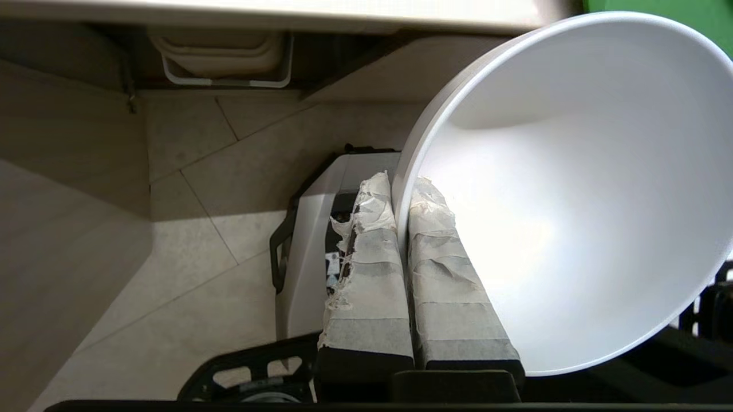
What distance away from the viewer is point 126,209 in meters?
0.820

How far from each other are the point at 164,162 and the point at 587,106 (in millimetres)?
1109

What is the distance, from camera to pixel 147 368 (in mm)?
1155

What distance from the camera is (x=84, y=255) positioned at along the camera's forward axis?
0.607 meters

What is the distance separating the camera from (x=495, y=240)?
0.156 metres

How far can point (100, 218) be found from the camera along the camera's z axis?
0.679 meters

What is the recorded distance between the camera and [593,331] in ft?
0.477

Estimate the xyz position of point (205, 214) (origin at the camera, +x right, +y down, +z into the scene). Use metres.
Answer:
(-0.476, 0.008, 1.095)

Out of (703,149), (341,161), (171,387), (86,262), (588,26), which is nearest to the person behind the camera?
(588,26)

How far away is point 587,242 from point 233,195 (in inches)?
42.18

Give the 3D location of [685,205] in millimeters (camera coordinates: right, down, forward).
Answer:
(119, -3, 137)

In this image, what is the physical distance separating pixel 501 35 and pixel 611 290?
0.211 metres

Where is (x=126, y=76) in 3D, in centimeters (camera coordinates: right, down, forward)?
(-54.1, -30.6, 83.2)

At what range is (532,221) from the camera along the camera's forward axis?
0.157 meters

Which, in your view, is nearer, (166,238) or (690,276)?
(690,276)

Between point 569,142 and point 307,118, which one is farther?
point 307,118

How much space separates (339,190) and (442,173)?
80.3 cm

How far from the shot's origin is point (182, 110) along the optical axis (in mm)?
1014

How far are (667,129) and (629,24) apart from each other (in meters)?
0.051

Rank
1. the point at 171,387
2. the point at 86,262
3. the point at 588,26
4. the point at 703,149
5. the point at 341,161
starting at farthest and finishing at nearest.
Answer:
1. the point at 171,387
2. the point at 341,161
3. the point at 86,262
4. the point at 703,149
5. the point at 588,26

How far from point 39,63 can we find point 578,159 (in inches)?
25.93

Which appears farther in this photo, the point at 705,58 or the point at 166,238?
the point at 166,238

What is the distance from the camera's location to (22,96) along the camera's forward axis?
0.454m
